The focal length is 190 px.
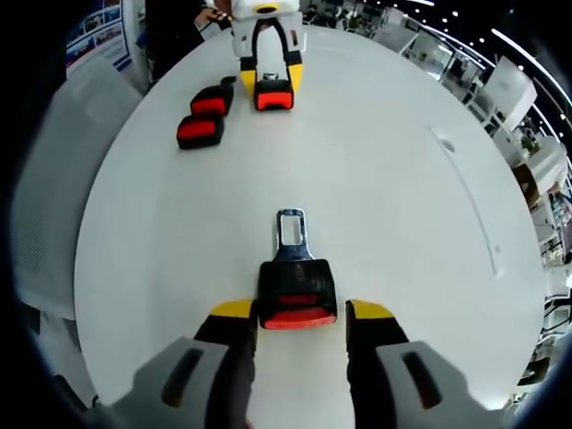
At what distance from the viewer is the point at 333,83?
11.18 inches

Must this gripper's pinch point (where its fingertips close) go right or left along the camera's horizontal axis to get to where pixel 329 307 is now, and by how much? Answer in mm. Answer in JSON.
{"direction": "right", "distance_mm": 18}

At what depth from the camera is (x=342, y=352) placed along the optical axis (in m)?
0.114

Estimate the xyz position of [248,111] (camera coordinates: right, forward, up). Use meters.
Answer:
(-0.059, 0.219, 0.145)

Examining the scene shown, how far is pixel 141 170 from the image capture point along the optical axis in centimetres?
16.8

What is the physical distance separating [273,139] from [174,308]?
7.59 inches

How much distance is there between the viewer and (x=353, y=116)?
23.4 centimetres

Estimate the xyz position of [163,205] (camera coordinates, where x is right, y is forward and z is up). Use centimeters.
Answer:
(-12.6, 15.2, 1.3)

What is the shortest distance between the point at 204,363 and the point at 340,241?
0.131m

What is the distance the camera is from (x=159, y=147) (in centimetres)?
18.4

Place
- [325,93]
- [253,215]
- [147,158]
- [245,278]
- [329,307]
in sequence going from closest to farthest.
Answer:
1. [329,307]
2. [245,278]
3. [253,215]
4. [147,158]
5. [325,93]

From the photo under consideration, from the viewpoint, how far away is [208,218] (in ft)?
0.495

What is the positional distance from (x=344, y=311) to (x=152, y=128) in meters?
0.334

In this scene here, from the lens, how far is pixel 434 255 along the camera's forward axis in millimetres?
154

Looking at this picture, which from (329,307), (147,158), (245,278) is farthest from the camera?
(147,158)

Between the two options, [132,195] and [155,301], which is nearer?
[155,301]

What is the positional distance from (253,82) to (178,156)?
0.465ft

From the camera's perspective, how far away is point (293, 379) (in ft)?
0.337

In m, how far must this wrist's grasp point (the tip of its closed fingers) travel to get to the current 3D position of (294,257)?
0.035

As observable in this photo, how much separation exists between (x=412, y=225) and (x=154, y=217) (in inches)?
10.10

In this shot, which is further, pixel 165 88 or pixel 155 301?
pixel 165 88

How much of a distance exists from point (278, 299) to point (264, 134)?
17.4cm

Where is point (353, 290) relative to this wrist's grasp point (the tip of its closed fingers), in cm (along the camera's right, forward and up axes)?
(4.4, 1.1, 0.5)

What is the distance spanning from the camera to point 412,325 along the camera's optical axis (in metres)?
0.124

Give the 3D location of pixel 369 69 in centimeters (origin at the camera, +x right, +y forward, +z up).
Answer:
(21.4, 37.3, 42.1)

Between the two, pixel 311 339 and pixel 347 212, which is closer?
pixel 311 339

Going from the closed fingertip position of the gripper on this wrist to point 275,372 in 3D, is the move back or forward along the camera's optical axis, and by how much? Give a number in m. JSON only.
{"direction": "back", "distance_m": 0.021}
